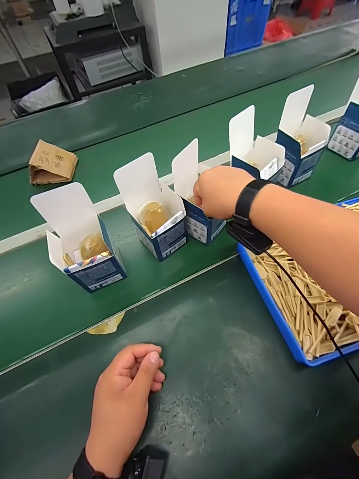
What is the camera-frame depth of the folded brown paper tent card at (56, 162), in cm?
60.5
